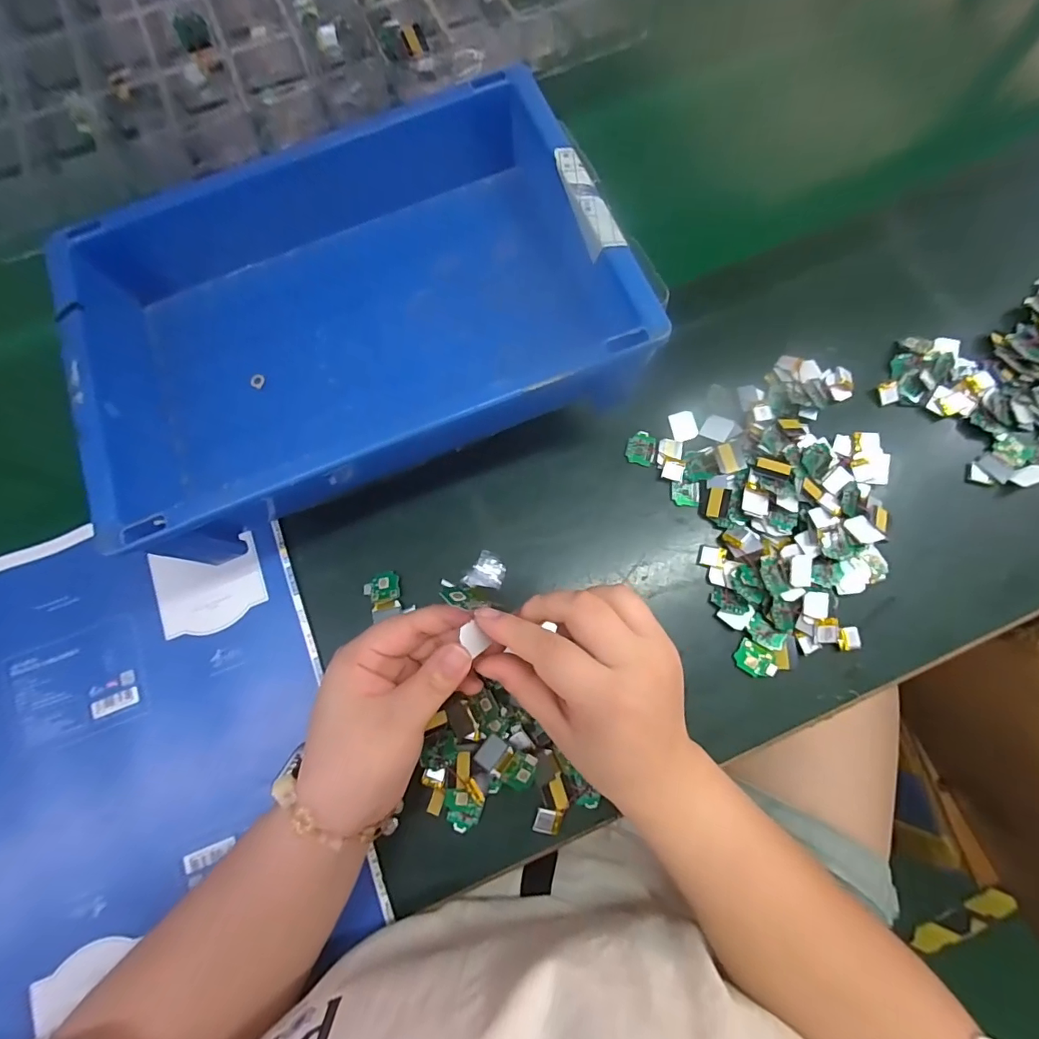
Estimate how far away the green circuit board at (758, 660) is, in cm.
32.6
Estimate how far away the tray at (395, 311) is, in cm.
29.6
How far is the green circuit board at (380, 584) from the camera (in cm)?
34.6
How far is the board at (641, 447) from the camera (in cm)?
36.3
